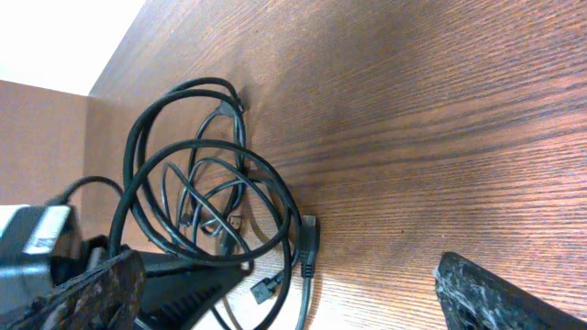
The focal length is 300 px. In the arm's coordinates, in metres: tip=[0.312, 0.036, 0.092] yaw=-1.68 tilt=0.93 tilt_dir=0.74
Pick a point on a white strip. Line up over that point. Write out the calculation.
White strip: at (39, 246)
Where the gripper would land: (422, 243)
Offset right in the picture ≈ -0.118 m
Offset up in the picture ≈ 0.001 m
Picture right, in the arm's axes = (cos(yaw), sin(yaw)) = (cos(-1.68), sin(-1.68)) = (-0.109, -0.994)
Picture up, in the arm's axes = (-sin(yaw), cos(yaw)) = (0.994, -0.109)
Move = offset right · picture right + offset up · picture up = -0.118 · (-0.109, -0.994) + 0.001 · (0.994, -0.109) = (0.014, 0.117) m
New position = tip + move = (0.312, 0.036) + (0.014, 0.117) = (0.326, 0.153) m
Distance to move = √(0.014² + 0.117²) = 0.118 m
Lined up already (within 0.02 m)? 0.118 ≥ 0.02, so no
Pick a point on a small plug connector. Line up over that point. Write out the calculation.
Small plug connector: at (308, 247)
Where the gripper would land: (422, 243)
Offset right in the picture ≈ -0.080 m
Offset up in the picture ≈ -0.010 m
Picture right, in the arm's axes = (cos(yaw), sin(yaw)) = (cos(-1.68), sin(-1.68)) = (-0.109, -0.994)
Picture up, in the arm's axes = (-sin(yaw), cos(yaw)) = (0.994, -0.109)
Move = offset right · picture right + offset up · picture up = -0.080 · (-0.109, -0.994) + (-0.010) · (0.994, -0.109) = (-0.001, 0.081) m
New position = tip + move = (0.312, 0.036) + (-0.001, 0.081) = (0.311, 0.117) m
Distance to move = √((-0.001)² + 0.081²) = 0.081 m
Lined up already (within 0.02 m)? 0.081 ≥ 0.02, so no
